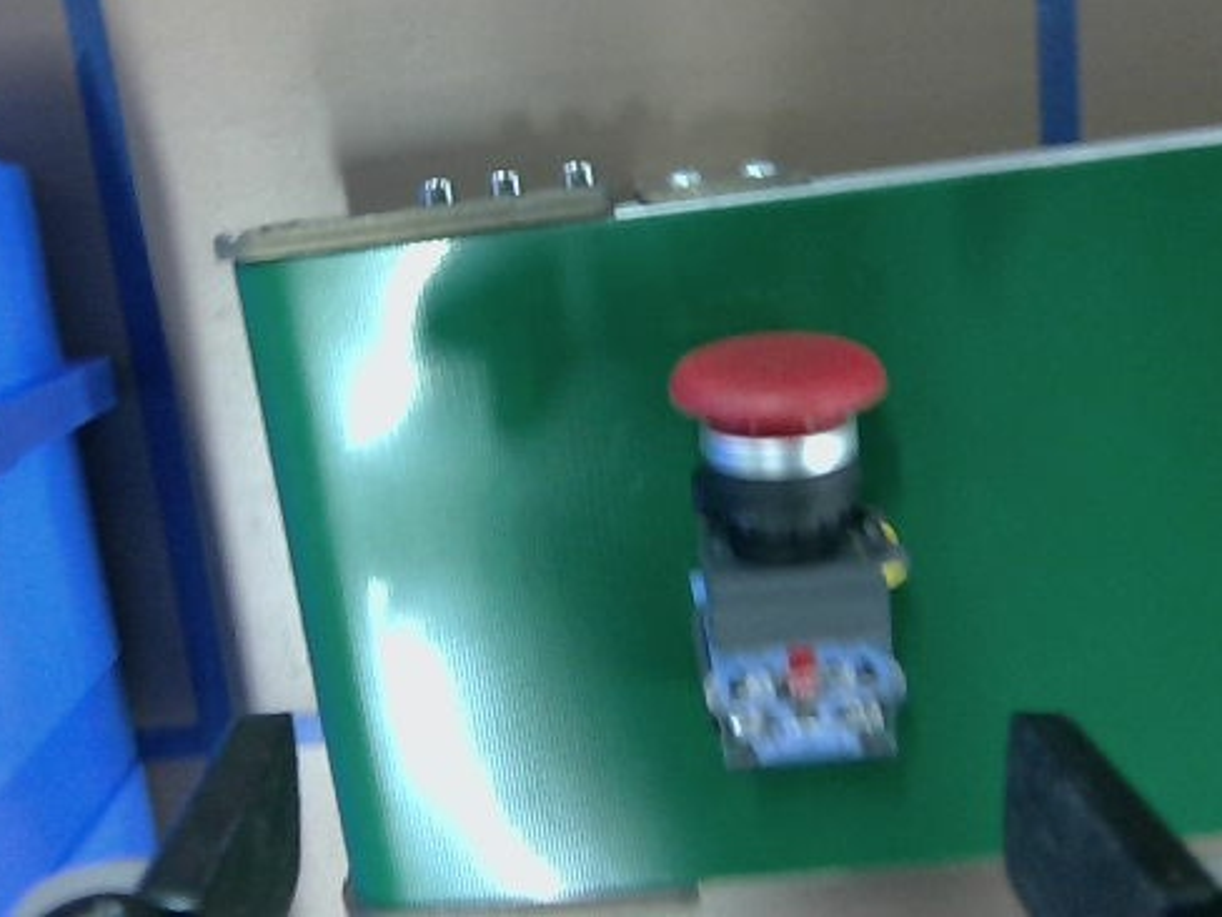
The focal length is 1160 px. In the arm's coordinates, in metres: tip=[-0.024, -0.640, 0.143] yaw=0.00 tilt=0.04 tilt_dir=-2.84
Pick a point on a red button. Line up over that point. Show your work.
Red button: at (762, 384)
Spot straight below the gripper: (648, 548)
Offset right in the picture ≈ 0.023 m
Offset up in the picture ≈ 0.037 m
Picture right, in the arm's axes = (cos(yaw), sin(yaw)) = (cos(0.00), sin(0.00)) = (1.000, 0.000)
Picture up, in the arm's axes = (-sin(yaw), cos(yaw)) = (0.000, 1.000)
Move = offset right * picture right + offset up * picture up = 0.023 * (1.000, 0.000) + 0.037 * (0.000, 1.000) = (0.023, 0.037) m
Target = tip + move = (-0.024, -0.640) + (0.023, 0.037) = (-0.001, -0.603) m
Distance to move = sqrt(0.023^2 + 0.037^2) = 0.044 m
Lined up before moving (within 0.02 m)? 0.044 >= 0.02, so no
